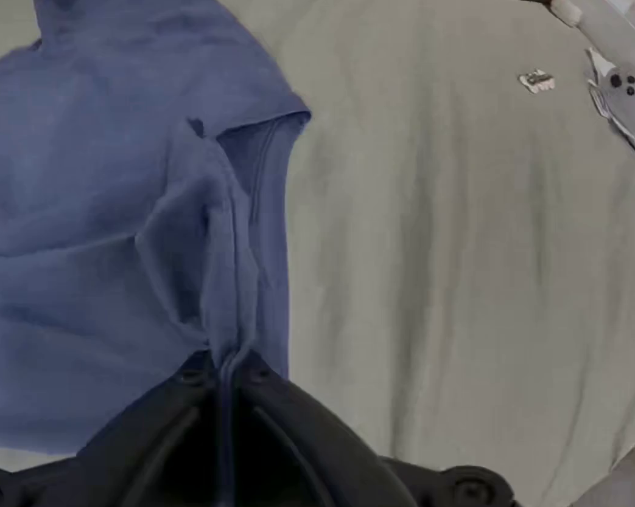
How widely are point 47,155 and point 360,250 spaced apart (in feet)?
0.688

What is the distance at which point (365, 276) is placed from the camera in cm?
17.7

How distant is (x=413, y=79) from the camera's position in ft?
0.767

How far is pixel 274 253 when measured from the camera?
0.569 ft

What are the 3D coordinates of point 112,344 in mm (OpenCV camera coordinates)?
(-93, 46, 140)

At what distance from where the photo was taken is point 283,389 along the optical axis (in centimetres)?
8.6

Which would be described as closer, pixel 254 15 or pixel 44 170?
pixel 44 170

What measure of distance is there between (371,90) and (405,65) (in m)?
0.045

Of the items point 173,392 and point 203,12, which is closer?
point 173,392

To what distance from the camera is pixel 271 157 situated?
193 millimetres

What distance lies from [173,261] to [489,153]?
208mm

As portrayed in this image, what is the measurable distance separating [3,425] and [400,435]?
0.199m

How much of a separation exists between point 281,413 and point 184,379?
30 mm

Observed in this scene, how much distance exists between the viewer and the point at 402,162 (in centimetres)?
20.4

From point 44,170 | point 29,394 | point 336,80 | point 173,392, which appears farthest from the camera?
point 336,80

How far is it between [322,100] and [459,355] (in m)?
0.174

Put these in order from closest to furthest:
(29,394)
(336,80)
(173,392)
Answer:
(173,392) < (29,394) < (336,80)

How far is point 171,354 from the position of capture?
0.141m

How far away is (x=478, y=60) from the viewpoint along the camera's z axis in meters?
0.254

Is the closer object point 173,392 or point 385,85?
point 173,392

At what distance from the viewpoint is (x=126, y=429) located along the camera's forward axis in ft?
0.202

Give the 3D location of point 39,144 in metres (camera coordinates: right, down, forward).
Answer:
(-0.190, -0.074, 0.176)

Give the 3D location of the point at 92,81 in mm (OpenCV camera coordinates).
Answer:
(-165, -131, 199)
